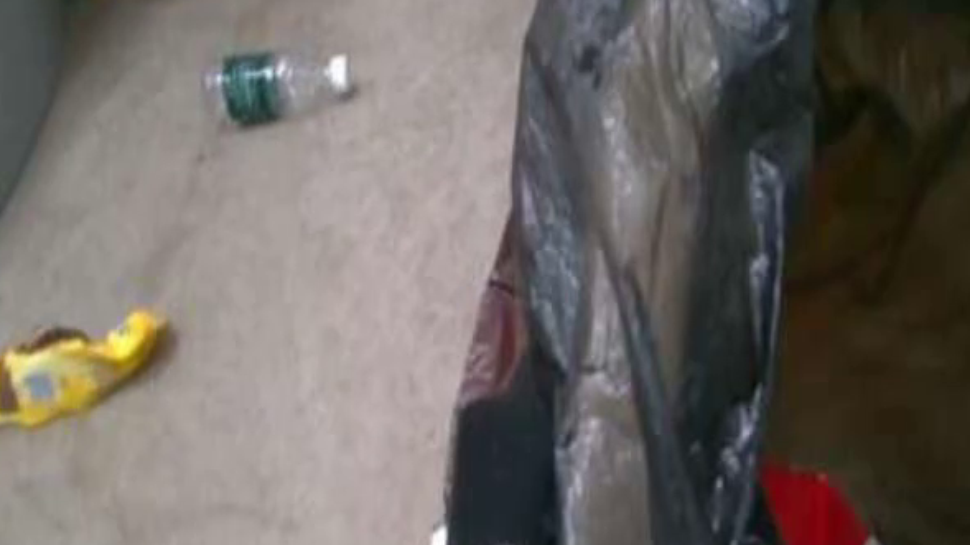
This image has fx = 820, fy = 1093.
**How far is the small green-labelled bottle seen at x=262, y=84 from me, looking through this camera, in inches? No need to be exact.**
I'd estimate 39in.

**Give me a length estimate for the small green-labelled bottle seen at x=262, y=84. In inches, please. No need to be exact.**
About 7in, I think.

